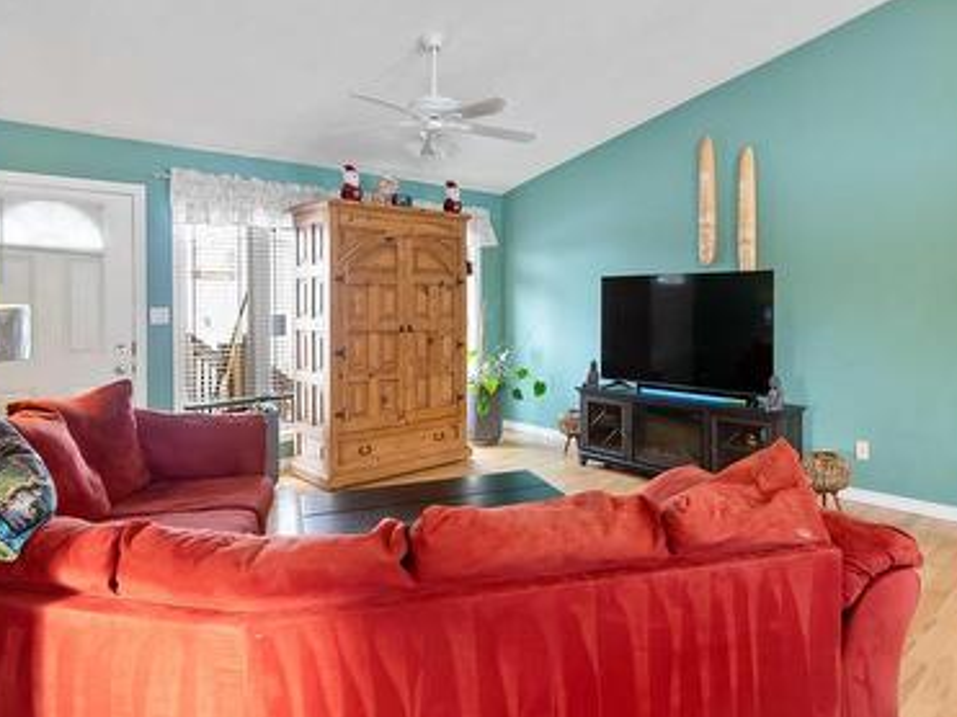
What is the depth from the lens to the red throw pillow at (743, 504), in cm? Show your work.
Edge pixels: (665, 537), (817, 495)
Real span across the line of sight ≈ 32.3 cm
Apparent span = √((817 - 665)² + (537 - 495)²) = 158 px
Focal length ≈ 650 px
Distance = focal length · real span / apparent span = 650 · 32.3 / 158 = 132.9 cm
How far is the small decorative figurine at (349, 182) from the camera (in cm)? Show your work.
Edge pixels: (350, 163), (350, 200)
Real span across the line of sight ≈ 25.3 cm
Apparent span = 200 - 163 = 37 px
Distance = focal length · real span / apparent span = 650 · 25.3 / 37 = 444.5 cm
